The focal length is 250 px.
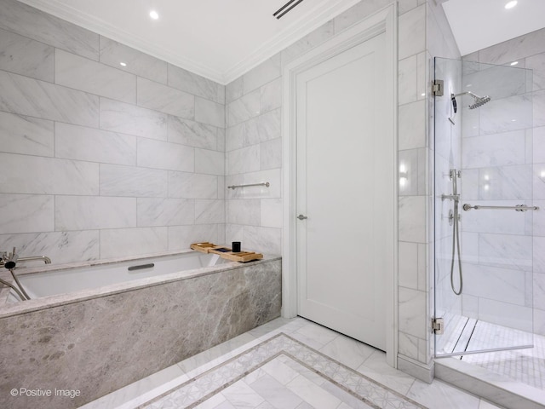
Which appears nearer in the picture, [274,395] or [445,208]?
[274,395]

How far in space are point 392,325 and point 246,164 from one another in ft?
6.32

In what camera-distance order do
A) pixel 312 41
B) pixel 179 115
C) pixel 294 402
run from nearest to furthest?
pixel 294 402 < pixel 312 41 < pixel 179 115

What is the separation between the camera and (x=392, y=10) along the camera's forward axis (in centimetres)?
158

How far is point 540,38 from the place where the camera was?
6.47 feet

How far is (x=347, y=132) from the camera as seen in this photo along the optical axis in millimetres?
1920

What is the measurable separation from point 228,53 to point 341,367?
9.26 ft

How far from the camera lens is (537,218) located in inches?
74.9

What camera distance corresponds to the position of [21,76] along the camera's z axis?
5.89 feet

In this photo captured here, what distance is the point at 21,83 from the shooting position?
1795 mm

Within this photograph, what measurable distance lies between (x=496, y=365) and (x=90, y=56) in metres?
3.60

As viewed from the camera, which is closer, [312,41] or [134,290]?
[134,290]

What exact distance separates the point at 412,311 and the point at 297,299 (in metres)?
1.03

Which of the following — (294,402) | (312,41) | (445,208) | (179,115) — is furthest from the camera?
(179,115)

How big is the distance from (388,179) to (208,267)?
1.40 m

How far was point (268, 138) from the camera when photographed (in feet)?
8.01

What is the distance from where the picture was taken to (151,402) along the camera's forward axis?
1309 mm

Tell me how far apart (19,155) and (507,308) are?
356cm

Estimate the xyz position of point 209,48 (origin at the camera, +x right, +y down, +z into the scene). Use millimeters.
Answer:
(-603, -1498, 2432)

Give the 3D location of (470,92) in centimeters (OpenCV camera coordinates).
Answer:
(138, -78, 176)

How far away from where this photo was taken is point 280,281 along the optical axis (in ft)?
7.55

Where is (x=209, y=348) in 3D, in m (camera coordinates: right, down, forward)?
(-0.45, 1.02, 1.78)

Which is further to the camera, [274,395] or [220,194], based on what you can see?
[220,194]
